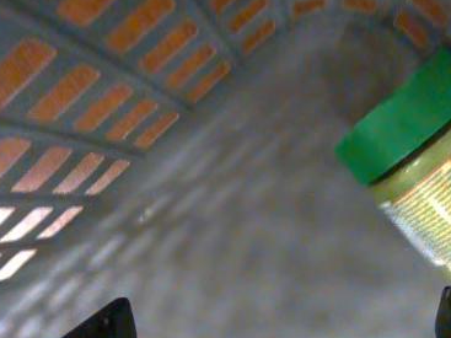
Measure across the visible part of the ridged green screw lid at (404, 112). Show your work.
True size ~ 2.1 cm
Edge pixels: (390, 97), (428, 139)
Apparent size = sqrt((428 - 390)**2 + (139 - 97)**2) = 57 px
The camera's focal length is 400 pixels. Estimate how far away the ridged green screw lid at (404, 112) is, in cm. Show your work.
Depth = focal length * true size / apparent size = 400 * 2.1 / 57 = 14.7 cm
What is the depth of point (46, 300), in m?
0.239
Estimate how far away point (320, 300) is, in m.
0.221
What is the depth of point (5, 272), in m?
0.213
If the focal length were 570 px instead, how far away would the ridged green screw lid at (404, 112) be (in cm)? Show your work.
Depth = focal length * true size / apparent size = 570 * 2.1 / 57 = 21.0 cm
